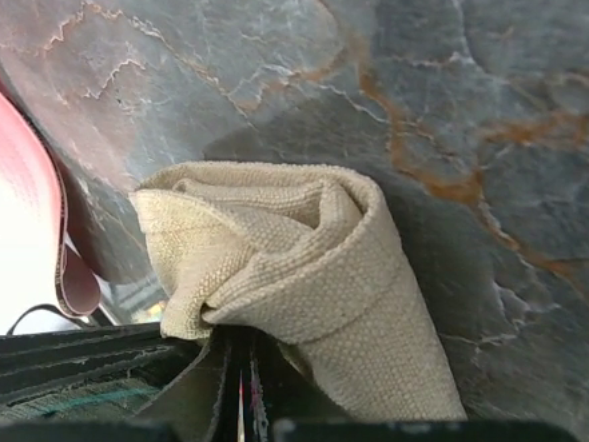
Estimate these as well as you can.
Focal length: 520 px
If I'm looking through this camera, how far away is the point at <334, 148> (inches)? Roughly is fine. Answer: The point at <334, 148> sits 4 in from the camera.
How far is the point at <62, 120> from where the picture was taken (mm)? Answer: The range from the camera to the point at <62, 120> is 229 mm.
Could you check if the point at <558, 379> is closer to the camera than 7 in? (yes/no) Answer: yes
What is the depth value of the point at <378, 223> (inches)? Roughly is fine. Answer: The point at <378, 223> appears at a camera distance of 3 in.
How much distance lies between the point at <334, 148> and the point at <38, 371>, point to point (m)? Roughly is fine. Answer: The distance from the point at <334, 148> to the point at <38, 371> is 0.08 m.
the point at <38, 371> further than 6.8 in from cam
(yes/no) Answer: no
